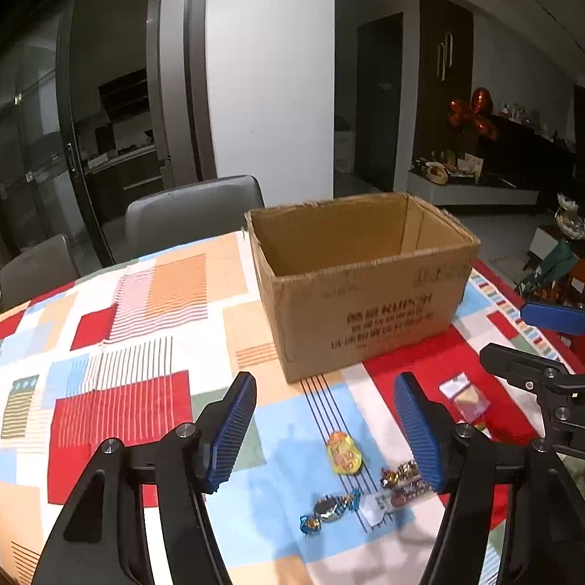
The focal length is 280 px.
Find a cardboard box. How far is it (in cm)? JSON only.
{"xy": [362, 277], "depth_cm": 23.3}
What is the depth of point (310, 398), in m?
0.30
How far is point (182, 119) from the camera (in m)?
0.97
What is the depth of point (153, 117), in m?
0.98
